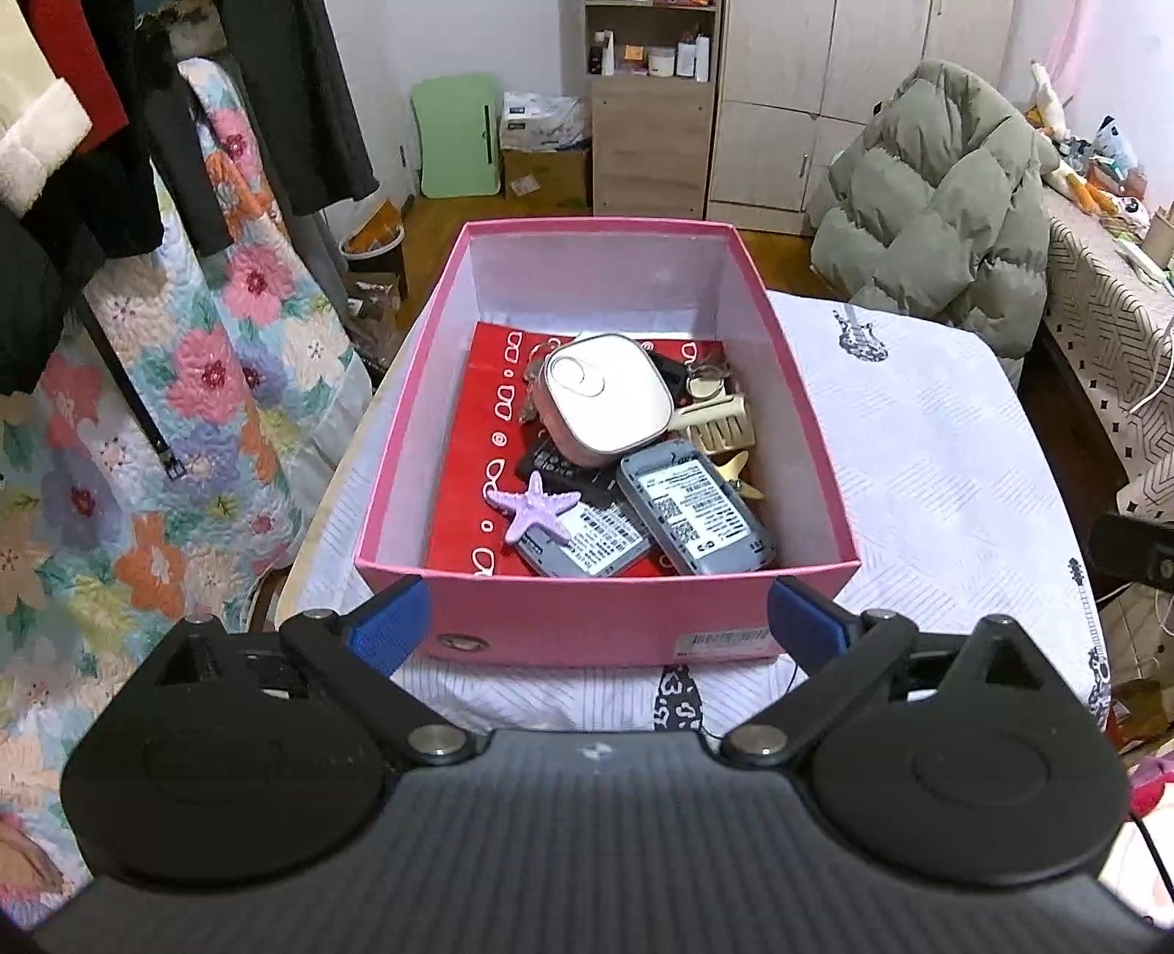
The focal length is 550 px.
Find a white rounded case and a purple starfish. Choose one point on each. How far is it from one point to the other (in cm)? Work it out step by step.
White rounded case: pixel (606, 401), depth ≈ 30.9 cm
Purple starfish: pixel (533, 507), depth ≈ 29.6 cm
Gap across the image ≈ 7.1 cm
Depth gap = 30.9 − 29.6 = 1.3 cm
Distance = √(gap across the image² + depth gap²) = √(7.1² + 1.3²) = 7.2 cm
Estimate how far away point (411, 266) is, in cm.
189.4
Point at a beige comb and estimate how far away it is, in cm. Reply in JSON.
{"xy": [716, 426], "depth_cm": 33.6}
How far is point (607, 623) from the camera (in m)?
0.219
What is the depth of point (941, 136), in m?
0.743
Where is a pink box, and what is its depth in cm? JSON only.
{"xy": [610, 624], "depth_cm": 22.1}
